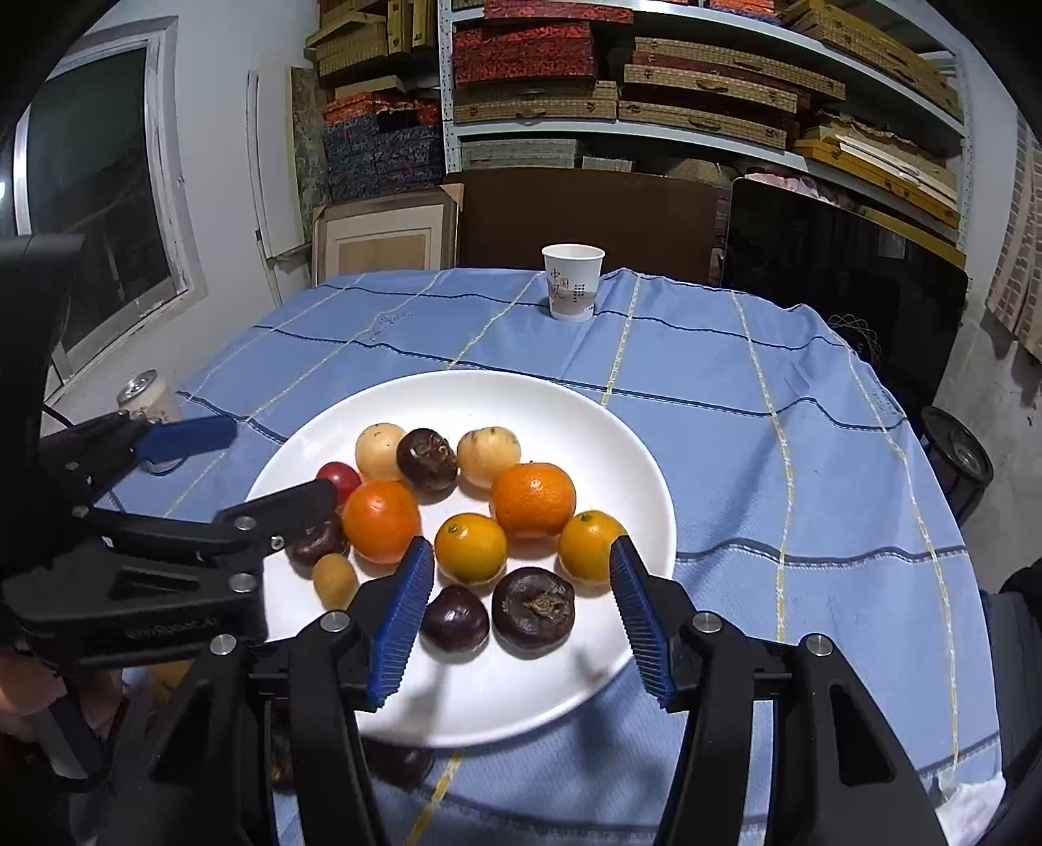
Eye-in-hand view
If the items were numbered upward starting from the bottom of the picture, which of the paper cup or the biggest orange at (533,498) gets the smaller number?
[1] the paper cup
[2] the biggest orange
2
Would it be correct to say the paper cup sits farther from the lens than the biggest orange at (533,498)?
[1] no
[2] yes
2
